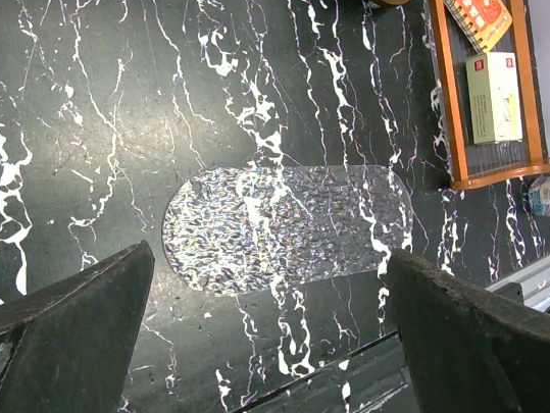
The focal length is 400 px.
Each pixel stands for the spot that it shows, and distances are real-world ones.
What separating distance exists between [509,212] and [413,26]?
30.2 centimetres

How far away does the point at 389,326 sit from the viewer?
1.526 ft

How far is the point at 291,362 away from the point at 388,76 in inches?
13.16

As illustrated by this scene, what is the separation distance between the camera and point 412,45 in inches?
19.07

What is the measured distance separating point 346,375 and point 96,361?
0.38 meters

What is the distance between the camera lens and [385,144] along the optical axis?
1.515 ft

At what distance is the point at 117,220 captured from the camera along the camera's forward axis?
322mm

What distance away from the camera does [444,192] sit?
512mm

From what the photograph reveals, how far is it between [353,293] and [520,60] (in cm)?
41.4

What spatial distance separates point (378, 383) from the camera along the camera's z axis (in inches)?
18.07

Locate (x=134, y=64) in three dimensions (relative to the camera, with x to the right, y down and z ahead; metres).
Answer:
(-0.117, -0.117, 0.328)

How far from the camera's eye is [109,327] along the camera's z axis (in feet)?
0.36

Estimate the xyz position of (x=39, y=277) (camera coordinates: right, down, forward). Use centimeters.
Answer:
(-17.6, 5.3, 29.5)

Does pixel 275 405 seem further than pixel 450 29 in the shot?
No

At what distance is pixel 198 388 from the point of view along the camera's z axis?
1.164 ft

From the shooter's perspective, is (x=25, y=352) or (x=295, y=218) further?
(x=295, y=218)

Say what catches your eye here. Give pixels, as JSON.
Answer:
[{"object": "clear textured oval plate", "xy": [280, 225]}]

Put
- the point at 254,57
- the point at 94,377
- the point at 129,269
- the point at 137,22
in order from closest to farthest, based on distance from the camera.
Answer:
the point at 94,377
the point at 129,269
the point at 137,22
the point at 254,57
